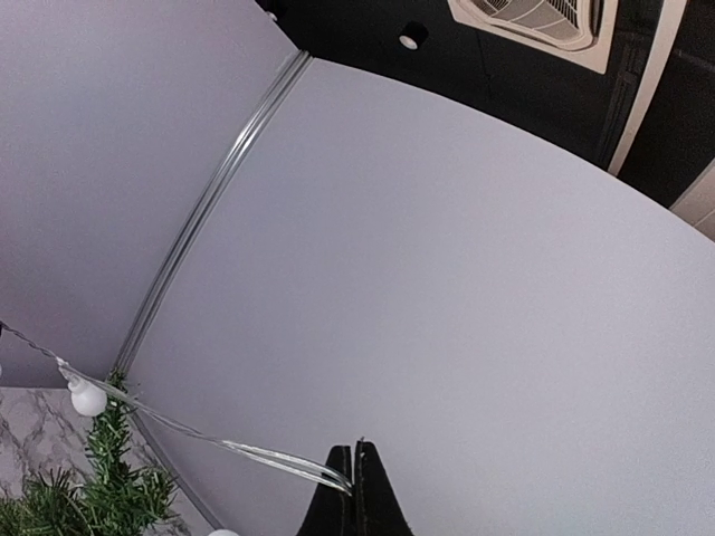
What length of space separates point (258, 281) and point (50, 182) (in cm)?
44.1

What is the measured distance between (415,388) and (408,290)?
15.3 centimetres

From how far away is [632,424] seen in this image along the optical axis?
41.6cm

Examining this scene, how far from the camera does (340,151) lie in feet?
2.339

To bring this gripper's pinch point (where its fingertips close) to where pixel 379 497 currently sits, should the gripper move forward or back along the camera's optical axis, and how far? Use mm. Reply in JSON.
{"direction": "back", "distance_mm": 27}

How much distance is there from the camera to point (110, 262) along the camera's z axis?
708 mm

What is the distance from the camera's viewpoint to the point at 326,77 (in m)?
0.772

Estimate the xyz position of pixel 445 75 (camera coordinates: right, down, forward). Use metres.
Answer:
(0.909, -1.770, 3.227)

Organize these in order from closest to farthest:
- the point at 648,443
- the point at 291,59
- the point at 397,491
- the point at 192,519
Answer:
1. the point at 648,443
2. the point at 397,491
3. the point at 192,519
4. the point at 291,59

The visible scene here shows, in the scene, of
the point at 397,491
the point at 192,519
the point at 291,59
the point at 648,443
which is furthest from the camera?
the point at 291,59

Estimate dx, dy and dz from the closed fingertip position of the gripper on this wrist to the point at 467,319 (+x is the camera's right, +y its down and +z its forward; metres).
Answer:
(0.179, 0.031, 0.463)

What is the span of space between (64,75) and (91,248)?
1.136 feet

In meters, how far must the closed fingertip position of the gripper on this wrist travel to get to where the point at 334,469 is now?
0.019

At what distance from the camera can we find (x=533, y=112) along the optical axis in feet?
9.520

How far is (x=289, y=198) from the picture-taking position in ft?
2.425

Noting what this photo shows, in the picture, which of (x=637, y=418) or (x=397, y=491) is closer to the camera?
(x=637, y=418)

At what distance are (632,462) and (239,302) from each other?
74.5 cm

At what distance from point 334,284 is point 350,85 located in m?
0.412

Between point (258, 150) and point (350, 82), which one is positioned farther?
point (258, 150)

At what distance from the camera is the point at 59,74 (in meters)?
0.444

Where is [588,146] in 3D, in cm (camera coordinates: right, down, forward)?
(207.0, -101.6, 276.9)

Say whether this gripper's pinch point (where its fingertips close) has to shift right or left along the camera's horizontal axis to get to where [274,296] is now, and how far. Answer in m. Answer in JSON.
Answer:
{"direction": "left", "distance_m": 0.138}

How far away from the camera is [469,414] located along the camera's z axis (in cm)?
52.4

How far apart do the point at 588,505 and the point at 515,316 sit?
0.320 m

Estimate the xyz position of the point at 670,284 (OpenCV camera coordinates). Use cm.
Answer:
(47.7, 2.9, 42.9)

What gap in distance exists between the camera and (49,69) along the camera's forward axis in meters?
0.425
